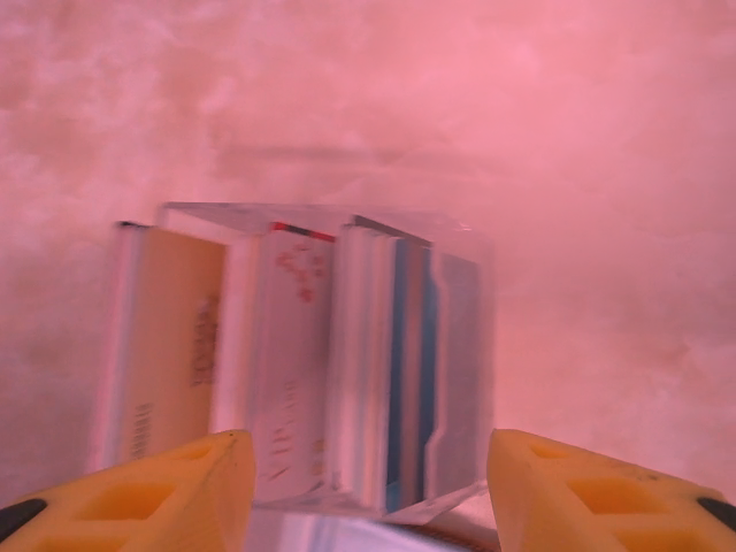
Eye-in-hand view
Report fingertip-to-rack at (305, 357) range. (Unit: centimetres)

6.4 cm

